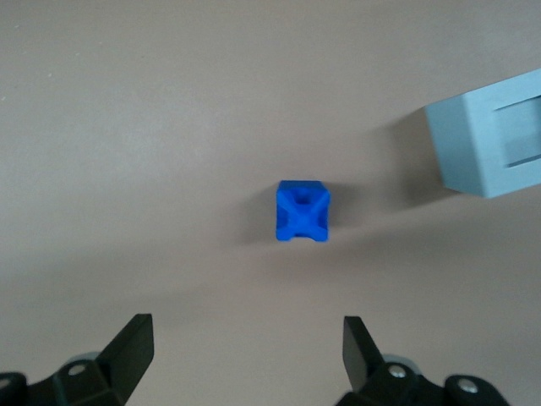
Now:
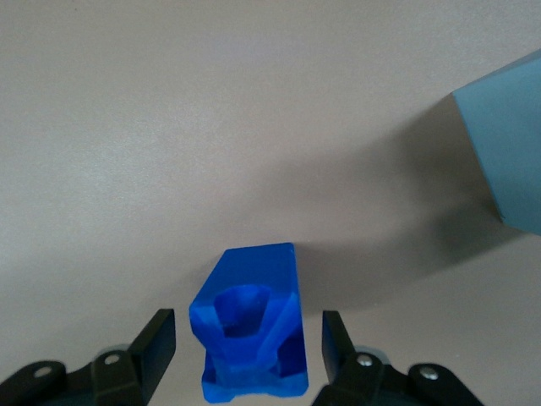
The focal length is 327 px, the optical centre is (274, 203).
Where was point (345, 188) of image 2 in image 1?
[355, 152]
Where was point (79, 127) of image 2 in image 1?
[203, 95]
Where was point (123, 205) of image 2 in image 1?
[222, 145]
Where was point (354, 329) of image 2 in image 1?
[349, 239]
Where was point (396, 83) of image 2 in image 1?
[393, 95]
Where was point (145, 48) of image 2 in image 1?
[250, 54]
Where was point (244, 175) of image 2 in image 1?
[297, 137]
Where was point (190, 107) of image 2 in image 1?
[271, 93]
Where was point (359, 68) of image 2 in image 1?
[373, 83]
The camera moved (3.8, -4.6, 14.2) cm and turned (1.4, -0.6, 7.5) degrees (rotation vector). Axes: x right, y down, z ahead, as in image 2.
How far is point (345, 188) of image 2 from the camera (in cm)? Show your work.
In image 1: (355, 152)
Lens distortion: small
With the camera's turn undone = (355, 152) rotated by (-1.4, 0.6, -7.5) degrees = (351, 150)
Parallax in y = 150 - 188 = -38 px
Pixels from centre = 150 - 203 = -53 px
Depth = (focal length * move down - pixels from centre * move ahead) / parallax = (327 * (-4.6) - (-53) * 14.2) / (-38) = (-1504.2 - (-752.6)) / (-38) = -751.6 / (-38) = 19.8 cm
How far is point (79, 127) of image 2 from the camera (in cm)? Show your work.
In image 1: (203, 95)
Lens distortion: small
With the camera's turn undone = (203, 95) rotated by (-1.4, 0.6, -7.5) degrees = (194, 114)
Parallax in x = 194 - 79 = 115 px
Pixels from centre = 194 - 274 = -80 px
Depth = (focal length * move right - pixels from centre * move ahead) / parallax = (327 * 3.8 - (-80) * 14.2) / 115 = (1242.6 - (-1136)) / 115 = 2378.6 / 115 = 20.7 cm
